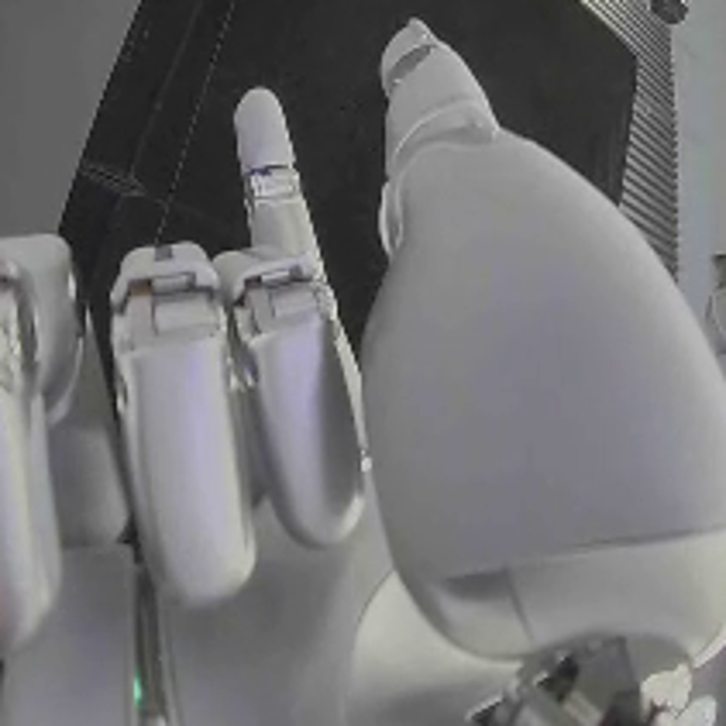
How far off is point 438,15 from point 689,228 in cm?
163.4

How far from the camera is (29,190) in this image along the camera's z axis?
1.194 ft

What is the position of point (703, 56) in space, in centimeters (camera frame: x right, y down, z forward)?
(189.7, -123.0, 185.1)

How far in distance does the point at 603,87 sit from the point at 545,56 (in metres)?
0.283

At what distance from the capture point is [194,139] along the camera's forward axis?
83.9 cm

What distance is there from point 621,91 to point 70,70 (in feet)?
5.100

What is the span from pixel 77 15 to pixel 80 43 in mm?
36

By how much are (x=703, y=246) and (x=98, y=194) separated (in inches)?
95.97

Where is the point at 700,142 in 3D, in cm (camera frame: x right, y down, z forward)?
(173.0, -79.7, 184.3)

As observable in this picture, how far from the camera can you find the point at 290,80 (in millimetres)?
877

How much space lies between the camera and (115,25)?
0.440 meters

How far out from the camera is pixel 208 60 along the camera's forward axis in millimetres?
817

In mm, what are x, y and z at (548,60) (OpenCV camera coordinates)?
(529, -661, 1102)

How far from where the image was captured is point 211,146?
0.852m

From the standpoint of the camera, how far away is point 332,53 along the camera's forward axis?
89.4 centimetres

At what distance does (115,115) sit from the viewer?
2.534ft

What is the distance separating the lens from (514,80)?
42.35 inches

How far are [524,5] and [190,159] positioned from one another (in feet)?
3.109
